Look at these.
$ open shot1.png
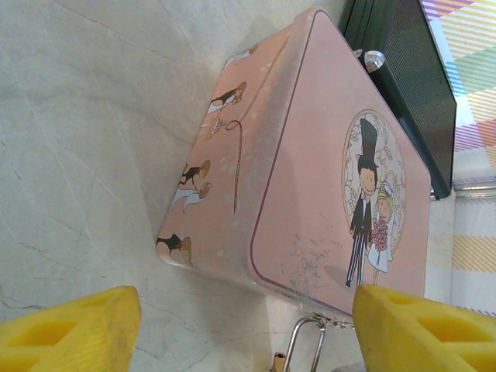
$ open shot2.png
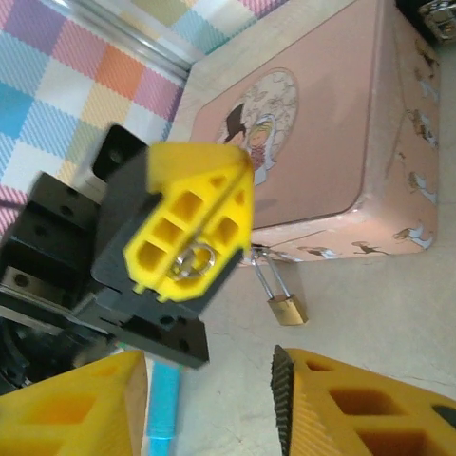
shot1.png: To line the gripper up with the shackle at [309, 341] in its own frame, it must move 0.196 m down.
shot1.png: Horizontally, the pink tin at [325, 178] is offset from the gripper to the right.
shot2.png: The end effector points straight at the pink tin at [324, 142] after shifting 0.079 m right and 0.014 m up.
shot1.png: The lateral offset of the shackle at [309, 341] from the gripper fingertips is 0.065 m right.
